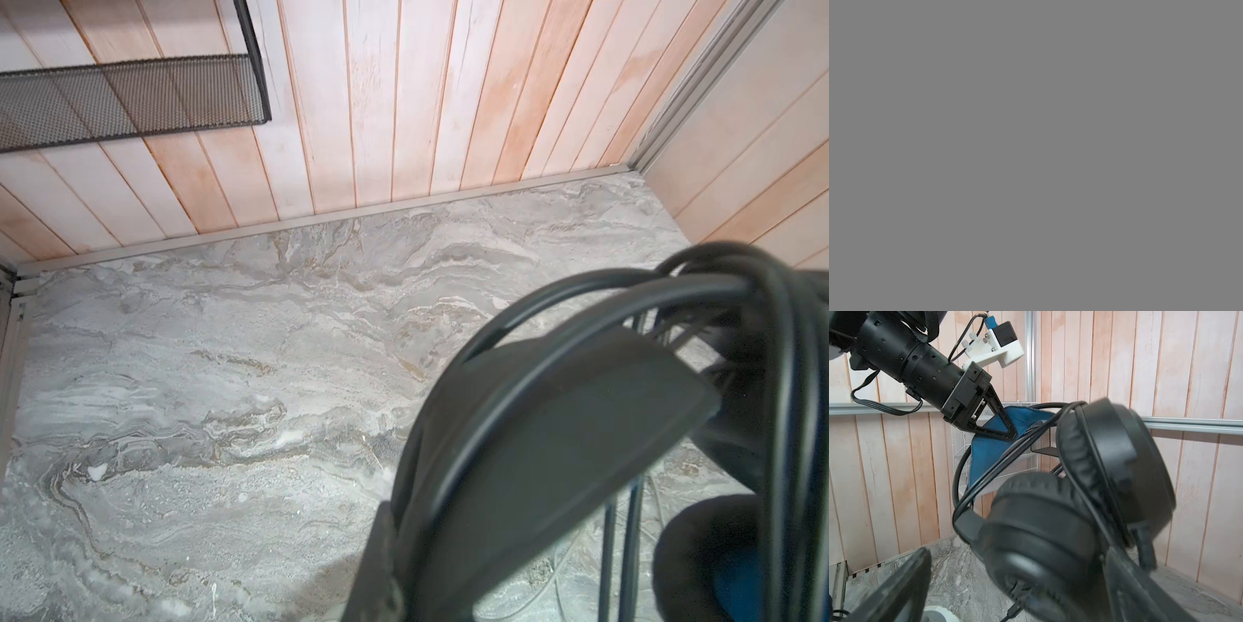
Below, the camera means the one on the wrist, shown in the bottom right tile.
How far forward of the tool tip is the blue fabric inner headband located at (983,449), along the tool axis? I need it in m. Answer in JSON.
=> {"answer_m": 0.159}
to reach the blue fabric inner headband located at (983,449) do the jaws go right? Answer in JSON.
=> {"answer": false}
